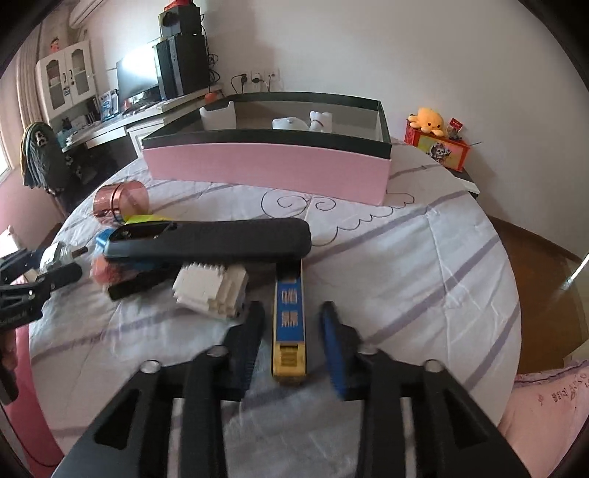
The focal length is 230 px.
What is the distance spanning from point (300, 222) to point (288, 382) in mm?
87

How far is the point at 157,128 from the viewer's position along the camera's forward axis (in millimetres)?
812

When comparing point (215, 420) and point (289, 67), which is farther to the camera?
point (289, 67)

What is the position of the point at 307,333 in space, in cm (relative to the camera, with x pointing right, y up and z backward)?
(0.9, -4.3, -11.4)

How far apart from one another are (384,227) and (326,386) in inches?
4.93

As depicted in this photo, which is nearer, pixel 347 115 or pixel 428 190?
pixel 428 190

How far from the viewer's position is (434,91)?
789 mm

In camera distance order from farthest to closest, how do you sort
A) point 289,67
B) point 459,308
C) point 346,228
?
point 289,67, point 346,228, point 459,308

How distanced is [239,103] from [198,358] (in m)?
0.436

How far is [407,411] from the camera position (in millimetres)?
78

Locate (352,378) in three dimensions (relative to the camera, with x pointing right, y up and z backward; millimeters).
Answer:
(21, -43, -66)

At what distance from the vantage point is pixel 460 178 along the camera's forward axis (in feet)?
2.785

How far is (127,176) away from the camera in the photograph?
266 mm

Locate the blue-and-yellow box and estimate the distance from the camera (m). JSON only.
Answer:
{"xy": [289, 316], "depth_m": 0.100}

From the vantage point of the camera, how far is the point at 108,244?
0.122m

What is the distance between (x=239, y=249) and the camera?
4.62 inches

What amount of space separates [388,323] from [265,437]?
8.8 cm

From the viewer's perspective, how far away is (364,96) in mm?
958
